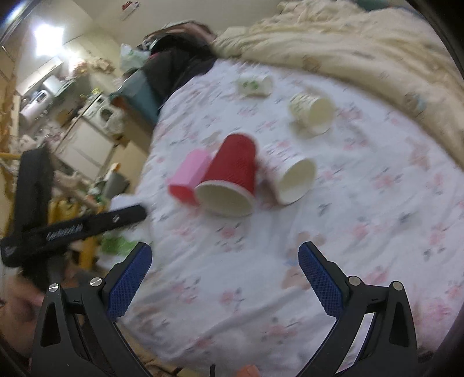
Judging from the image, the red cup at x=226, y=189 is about 131 millimeters long.
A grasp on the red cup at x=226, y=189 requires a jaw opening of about 67 millimeters.
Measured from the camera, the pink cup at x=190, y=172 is 295 millimeters away.
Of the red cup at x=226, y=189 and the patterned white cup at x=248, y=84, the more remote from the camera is the patterned white cup.
